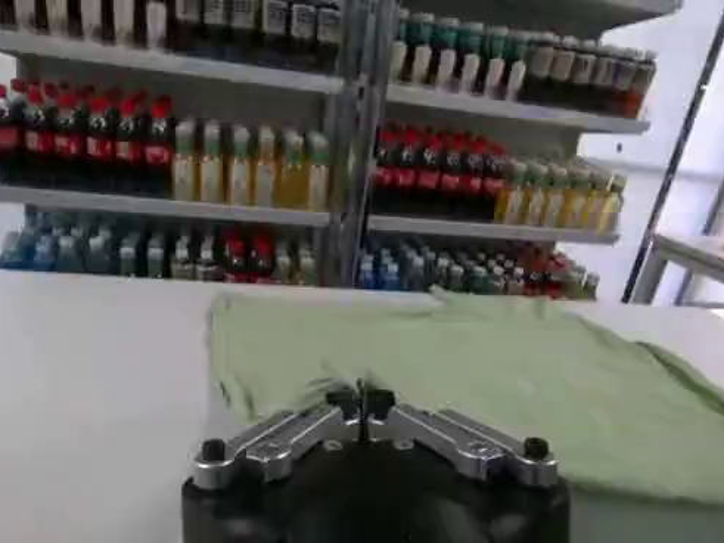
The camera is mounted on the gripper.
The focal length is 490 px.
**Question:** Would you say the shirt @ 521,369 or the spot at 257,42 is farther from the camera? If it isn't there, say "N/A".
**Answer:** It would be the spot at 257,42.

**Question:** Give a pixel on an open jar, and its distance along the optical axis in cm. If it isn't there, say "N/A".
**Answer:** N/A

